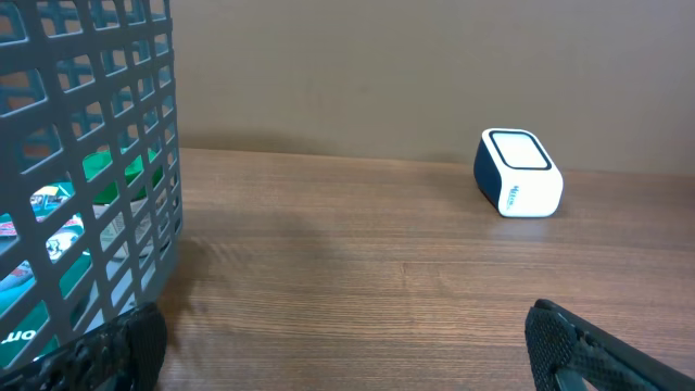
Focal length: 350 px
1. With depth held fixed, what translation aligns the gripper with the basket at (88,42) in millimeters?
127 to the left / 65 up
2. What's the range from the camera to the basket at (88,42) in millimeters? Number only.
170
